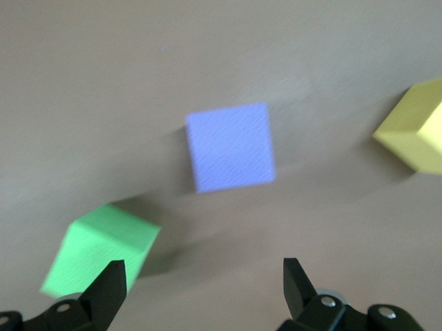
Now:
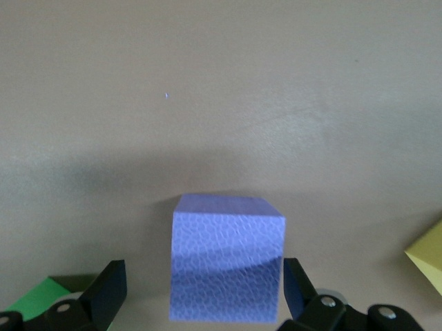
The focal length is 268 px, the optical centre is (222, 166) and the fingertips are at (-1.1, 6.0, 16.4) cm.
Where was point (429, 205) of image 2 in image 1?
[387, 92]
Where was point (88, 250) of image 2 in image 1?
[131, 179]
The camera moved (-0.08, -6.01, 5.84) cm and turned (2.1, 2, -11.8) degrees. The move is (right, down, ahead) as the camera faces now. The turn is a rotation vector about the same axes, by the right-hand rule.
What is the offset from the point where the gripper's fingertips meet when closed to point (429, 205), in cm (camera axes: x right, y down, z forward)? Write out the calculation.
Same point in image 1: (387, 92)
Lens distortion: small
Corrected for the turn = (387, 92) rotated by (-2.1, -2, 11.8) degrees = (384, 137)
Disparity in y = 137 − 205 = -68 px
Pixels from centre = 137 − 166 = -29 px
Depth = (focal length × move down − pixels from centre × move ahead) / disparity = (268 × (-6.01) − (-29) × 5.84) / (-68) = (-1610.68 − (-169.36)) / (-68) = -1441.32 / (-68) = 21.2 cm
Right of the camera ≈ 16.6 cm
Down from the camera ≈ 3.1 cm
Offset = (right, down, depth) − fingertips = (16.6, 3.1, 21.2) − (-1.1, 6.0, 16.4) = (17.7, -2.9, 4.8) cm
Between the fingers? no
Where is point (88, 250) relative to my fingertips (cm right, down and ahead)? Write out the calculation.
Same point in image 1: (131, 179)
Lens distortion: small
Corrected for the turn = (131, 179) rotated by (-2.1, -2, 11.8) degrees = (119, 169)
Disparity in y = 169 − 250 = -81 px
Pixels from centre = 169 − 166 = 3 px
Depth = (focal length × move down − pixels from centre × move ahead) / disparity = (268 × (-6.01) − 3 × 5.84) / (-81) = (-1610.68 − 17.52) / (-81) = -1628.2 / (-81) = 20.1 cm
Right of the camera = (x − centre x) × depth / focal length = (88 − 222) × 20.1 / 268 = -10.1 cm
Down from the camera = (y − centre y) × depth / focal length = (250 − 166) × 20.1 / 268 = 6.3 cm
Offset = (right, down, depth) − fingertips = (-10.1, 6.3, 20.1) − (-1.1, 6.0, 16.4) = (-9.0, 0.3, 3.7) cm
Between the fingers? no
